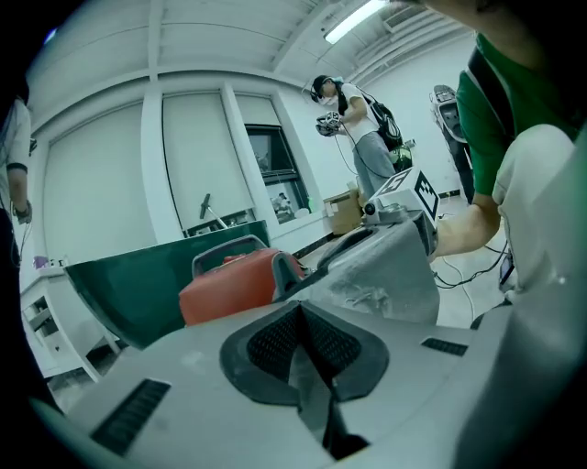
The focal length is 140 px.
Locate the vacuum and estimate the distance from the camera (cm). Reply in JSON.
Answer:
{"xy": [233, 286], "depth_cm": 14.4}

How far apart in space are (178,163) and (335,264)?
5.731ft

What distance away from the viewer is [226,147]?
4.518 feet

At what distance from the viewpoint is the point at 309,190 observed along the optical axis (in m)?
1.983

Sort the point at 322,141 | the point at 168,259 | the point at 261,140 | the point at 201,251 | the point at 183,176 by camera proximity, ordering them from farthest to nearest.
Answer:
the point at 322,141
the point at 261,140
the point at 183,176
the point at 201,251
the point at 168,259

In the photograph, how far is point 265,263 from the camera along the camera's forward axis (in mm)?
165

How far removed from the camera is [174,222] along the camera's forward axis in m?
0.936

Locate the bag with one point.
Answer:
(390, 270)

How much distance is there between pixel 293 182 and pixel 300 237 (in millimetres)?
946

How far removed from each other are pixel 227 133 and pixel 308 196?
1.396 metres

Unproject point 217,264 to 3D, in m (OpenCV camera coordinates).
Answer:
(-0.352, 0.133, 0.566)

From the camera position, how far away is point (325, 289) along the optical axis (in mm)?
120

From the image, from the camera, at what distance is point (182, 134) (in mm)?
1087

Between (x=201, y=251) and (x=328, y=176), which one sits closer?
(x=201, y=251)

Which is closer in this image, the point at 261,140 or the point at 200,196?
the point at 200,196

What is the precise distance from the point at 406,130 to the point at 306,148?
1862mm

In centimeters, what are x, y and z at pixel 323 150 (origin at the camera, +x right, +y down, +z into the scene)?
(42.9, -134.5, 200.0)

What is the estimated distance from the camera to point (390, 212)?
0.163 m

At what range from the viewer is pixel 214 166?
130.0 centimetres
